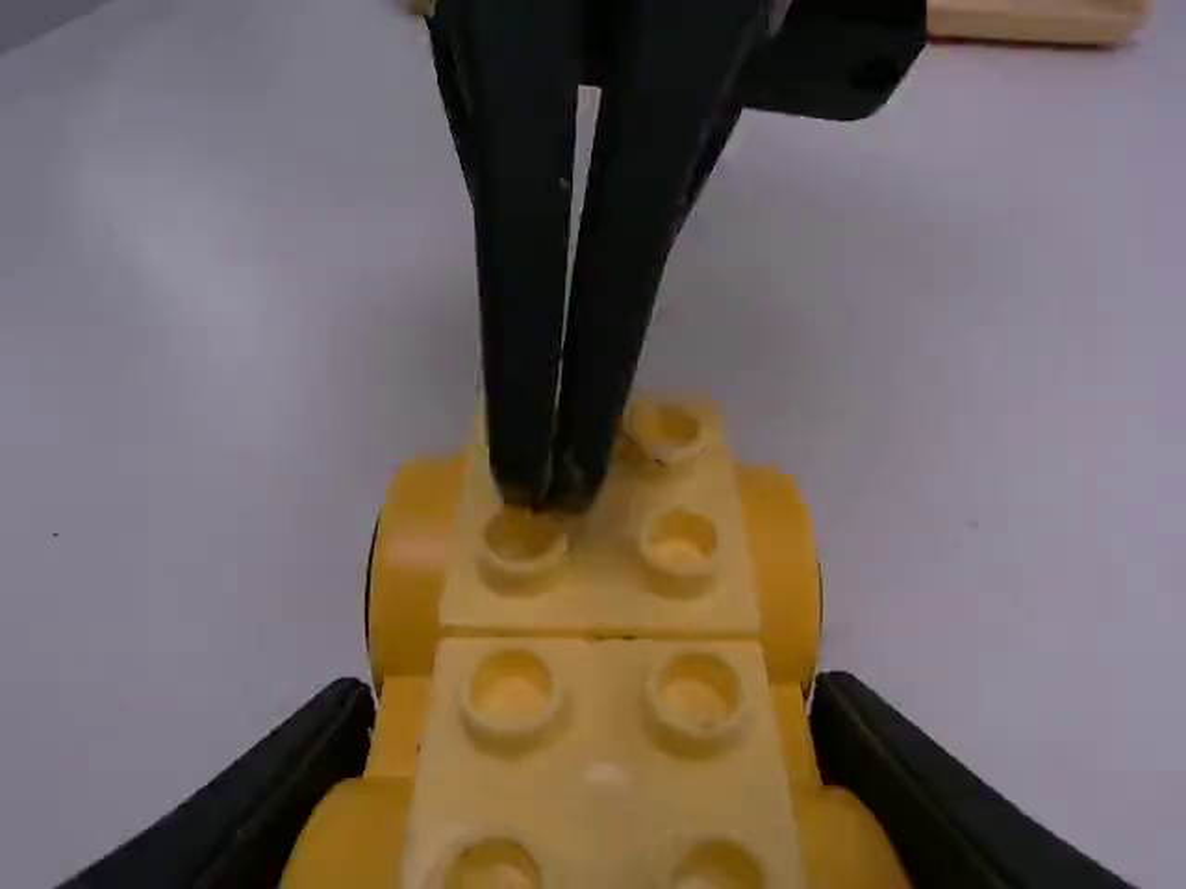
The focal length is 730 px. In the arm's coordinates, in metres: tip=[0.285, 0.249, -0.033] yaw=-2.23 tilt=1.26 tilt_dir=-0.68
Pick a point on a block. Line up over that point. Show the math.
Block: pixel (586, 763)
Going straight down, the gripper lands at: (600, 719)
Gap right in the image ≈ -0.003 m
Gap up in the image ≈ -0.017 m
Image right, in the arm's axes = (cos(yaw), sin(yaw)) = (cos(-2.23), sin(-2.23)) = (-0.612, -0.790)
Image up, in the arm's axes = (-sin(yaw), cos(yaw)) = (0.790, -0.612)
Move = gap right * image right + gap up * image up = -0.003 * (-0.612, -0.790) + (-0.017) * (0.790, -0.612) = (-0.012, 0.013) m
New position = tip + move = (0.285, 0.249) + (-0.012, 0.013) = (0.273, 0.262) m
Length of the move = sqrt((-0.012)^2 + 0.013^2) = 0.018 m
Lined up already (within 0.02 m)? 0.018 < 0.02, so yes
